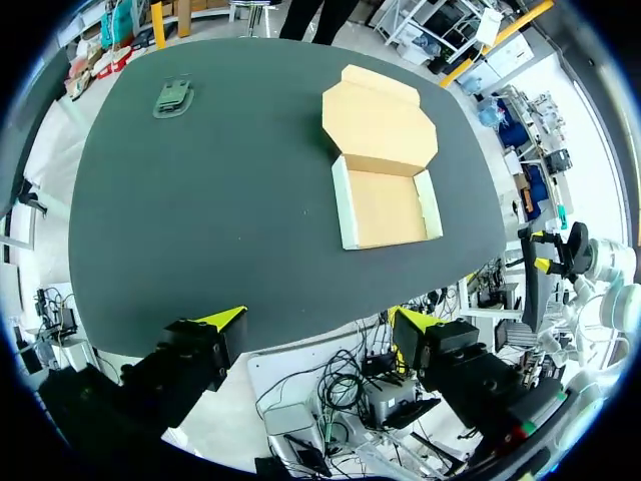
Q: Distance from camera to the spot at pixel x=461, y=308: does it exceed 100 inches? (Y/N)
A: N
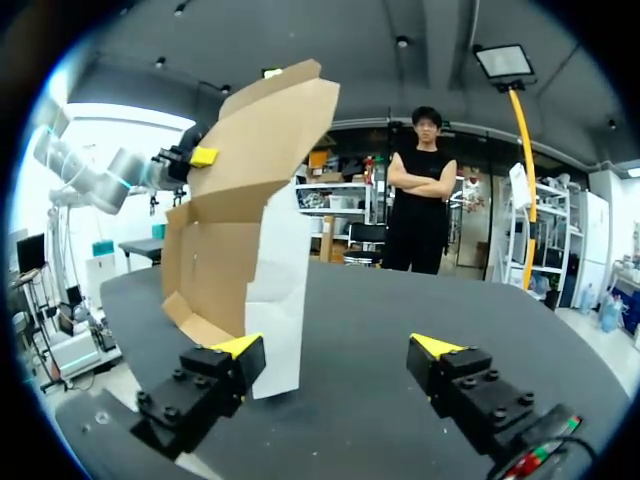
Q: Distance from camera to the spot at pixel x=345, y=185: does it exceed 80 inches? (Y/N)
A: Y
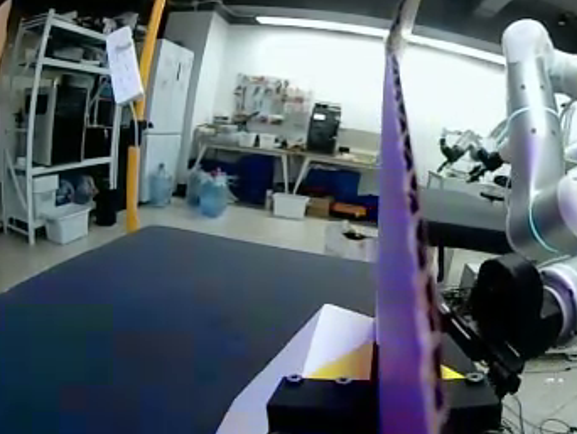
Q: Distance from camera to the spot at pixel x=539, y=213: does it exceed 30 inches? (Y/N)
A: N
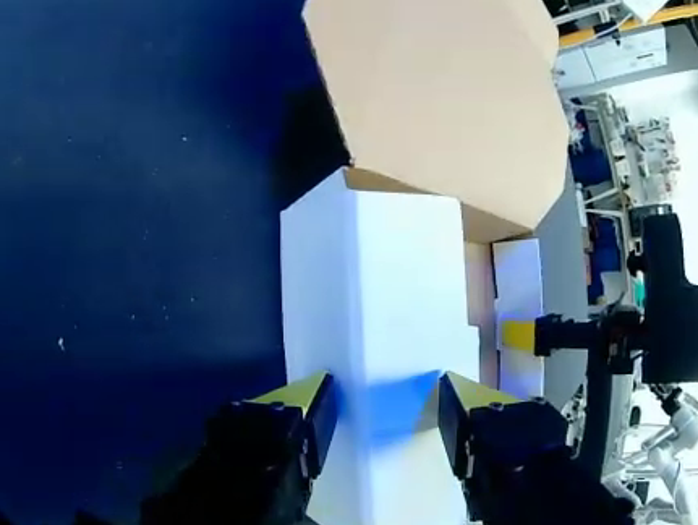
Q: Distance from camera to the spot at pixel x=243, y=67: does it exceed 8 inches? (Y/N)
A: N
